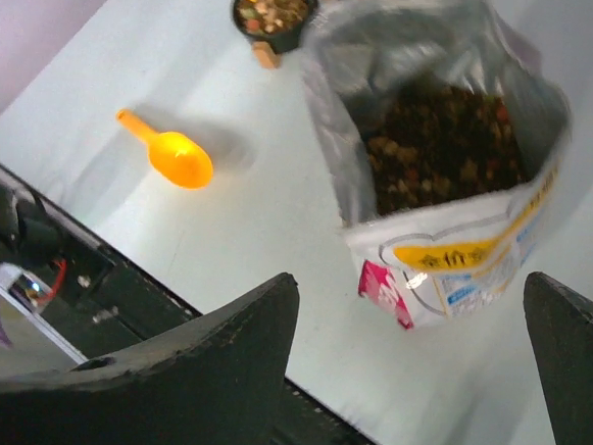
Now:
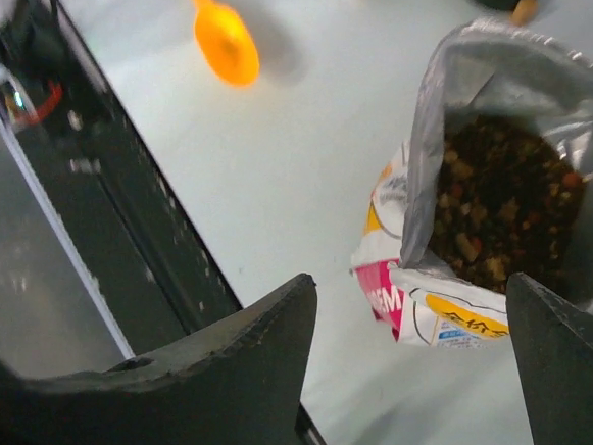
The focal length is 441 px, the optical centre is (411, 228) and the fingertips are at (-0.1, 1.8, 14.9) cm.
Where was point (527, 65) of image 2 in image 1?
[391, 26]
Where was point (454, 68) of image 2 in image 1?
[333, 59]
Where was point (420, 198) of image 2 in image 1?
[345, 168]
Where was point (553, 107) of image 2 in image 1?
[436, 51]
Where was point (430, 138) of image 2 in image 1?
[333, 119]
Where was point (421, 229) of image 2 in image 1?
[359, 194]
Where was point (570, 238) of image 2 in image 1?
[522, 157]
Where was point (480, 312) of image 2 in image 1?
[445, 242]
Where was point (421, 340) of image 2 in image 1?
[433, 314]
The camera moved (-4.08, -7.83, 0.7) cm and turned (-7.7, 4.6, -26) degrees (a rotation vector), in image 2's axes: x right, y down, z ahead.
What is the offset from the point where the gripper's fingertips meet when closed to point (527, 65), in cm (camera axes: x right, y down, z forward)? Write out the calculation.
In image 1: (391, 26)
Lens distortion: small
Corrected for the turn = (391, 26) rotated by (7.7, -4.6, 26) degrees = (465, -44)
Parallax in y = -44 − 65 = -109 px
Pixels from centre = -44 − 228 = -272 px
Depth = (focal length × move down − pixels from centre × move ahead) / parallax = (441 × (-7.83) − (-272) × 0.7) / (-109) = (-3453.03 − (-190.4)) / (-109) = -3262.63 / (-109) = 29.9 cm
Right of the camera = (x − centre x) × depth / focal length = (527 − 411) × 29.9 / 441 = 7.9 cm
Down from the camera = (y − centre y) × depth / focal length = (65 − 228) × 29.9 / 441 = -11.1 cm
Offset = (right, down, depth) − fingertips = (7.9, -11.1, 29.9) − (-0.1, 1.8, 14.9) = (8.0, -12.9, 15.0) cm
Between the fingers? no
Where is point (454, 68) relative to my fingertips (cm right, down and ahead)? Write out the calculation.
In image 1: (333, 59)
Lens distortion: small
Corrected for the turn = (333, 59) rotated by (7.7, -4.6, 26) degrees = (394, -41)
Parallax in y = -41 − 68 = -109 px
Pixels from centre = -41 − 228 = -269 px
Depth = (focal length × move down − pixels from centre × move ahead) / parallax = (441 × (-7.83) − (-269) × 0.7) / (-109) = (-3453.03 − (-188.3)) / (-109) = -3264.73 / (-109) = 30.0 cm
Right of the camera = (x − centre x) × depth / focal length = (454 − 411) × 30.0 / 441 = 2.9 cm
Down from the camera = (y − centre y) × depth / focal length = (68 − 228) × 30.0 / 441 = -10.9 cm
Offset = (right, down, depth) − fingertips = (2.9, -10.9, 30.0) − (-0.1, 1.8, 14.9) = (3.0, -12.7, 15.1) cm
Between the fingers? no
